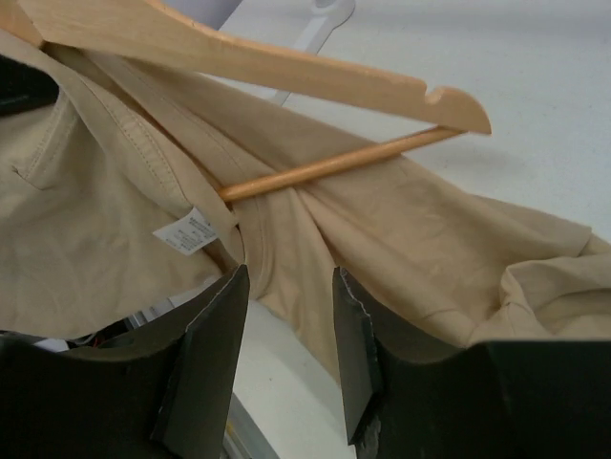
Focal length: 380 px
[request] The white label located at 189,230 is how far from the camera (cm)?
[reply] 23.3
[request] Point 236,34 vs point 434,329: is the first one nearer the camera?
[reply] No.
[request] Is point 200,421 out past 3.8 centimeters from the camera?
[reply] Yes.
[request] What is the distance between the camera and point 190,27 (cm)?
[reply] 17.2
